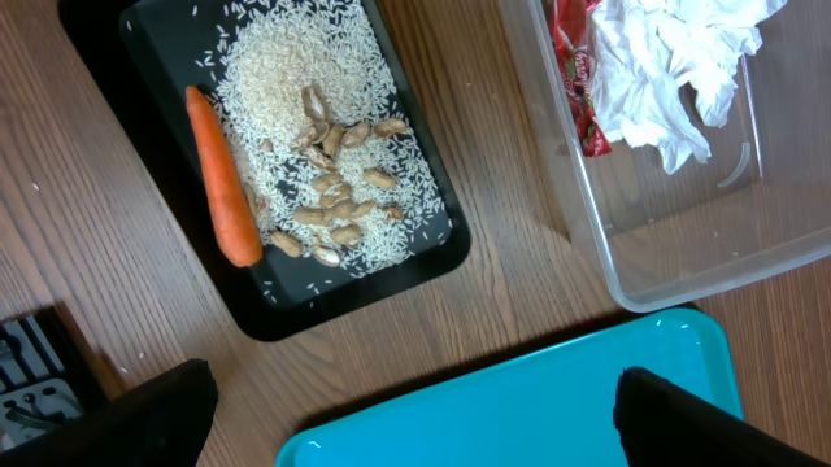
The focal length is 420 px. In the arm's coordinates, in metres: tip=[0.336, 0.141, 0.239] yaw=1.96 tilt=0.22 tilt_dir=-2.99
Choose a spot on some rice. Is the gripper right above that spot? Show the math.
Rice: pixel (304, 44)
Spot straight below the gripper: (400, 204)
Gap right in the image ≈ -0.067 m
Gap up in the image ≈ 0.115 m
Image right, in the arm's axes = (cos(yaw), sin(yaw)) = (cos(1.96), sin(1.96)) = (-0.379, 0.925)
Image up, in the arm's axes = (-sin(yaw), cos(yaw)) = (-0.925, -0.379)
Move = gap right · image right + gap up · image up = -0.067 · (-0.379, 0.925) + 0.115 · (-0.925, -0.379) = (-0.081, -0.106) m
Goal = tip + move = (0.336, 0.141) + (-0.081, -0.106) = (0.255, 0.035) m
Distance to move = √((-0.081)² + (-0.106)²) = 0.133 m
Lined up (within 0.02 m)? 0.133 ≥ 0.02, so no
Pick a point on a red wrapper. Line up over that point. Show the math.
Red wrapper: pixel (569, 60)
Spot straight below the gripper: (400, 204)
Gap right in the image ≈ 0.110 m
Gap up in the image ≈ 0.101 m
Image right, in the arm's axes = (cos(yaw), sin(yaw)) = (cos(1.96), sin(1.96)) = (-0.379, 0.925)
Image up, in the arm's axes = (-sin(yaw), cos(yaw)) = (-0.925, -0.379)
Move = gap right · image right + gap up · image up = 0.110 · (-0.379, 0.925) + 0.101 · (-0.925, -0.379) = (-0.135, 0.063) m
Goal = tip + move = (0.336, 0.141) + (-0.135, 0.063) = (0.201, 0.204) m
Distance to move = √((-0.135)² + 0.063²) = 0.149 m
Lined up already (within 0.02 m)? 0.149 ≥ 0.02, so no
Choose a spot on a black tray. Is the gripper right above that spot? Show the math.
Black tray: pixel (146, 99)
Spot straight below the gripper: (400, 204)
Gap right in the image ≈ -0.183 m
Gap up in the image ≈ 0.077 m
Image right, in the arm's axes = (cos(yaw), sin(yaw)) = (cos(1.96), sin(1.96)) = (-0.379, 0.925)
Image up, in the arm's axes = (-sin(yaw), cos(yaw)) = (-0.925, -0.379)
Move = gap right · image right + gap up · image up = -0.183 · (-0.379, 0.925) + 0.077 · (-0.925, -0.379) = (-0.002, -0.198) m
Goal = tip + move = (0.336, 0.141) + (-0.002, -0.198) = (0.334, -0.057) m
Distance to move = √((-0.002)² + (-0.198)²) = 0.198 m
Lined up (within 0.02 m)? 0.198 ≥ 0.02, so no
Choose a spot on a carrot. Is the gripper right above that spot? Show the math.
Carrot: pixel (235, 226)
Spot straight below the gripper: (400, 204)
Gap right in the image ≈ -0.121 m
Gap up in the image ≈ -0.013 m
Image right, in the arm's axes = (cos(yaw), sin(yaw)) = (cos(1.96), sin(1.96)) = (-0.379, 0.925)
Image up, in the arm's axes = (-sin(yaw), cos(yaw)) = (-0.925, -0.379)
Move = gap right · image right + gap up · image up = -0.121 · (-0.379, 0.925) + (-0.013) · (-0.925, -0.379) = (0.058, -0.107) m
Goal = tip + move = (0.336, 0.141) + (0.058, -0.107) = (0.394, 0.034) m
Distance to move = √(0.058² + (-0.107)²) = 0.122 m
Lined up (within 0.02 m)? 0.122 ≥ 0.02, so no
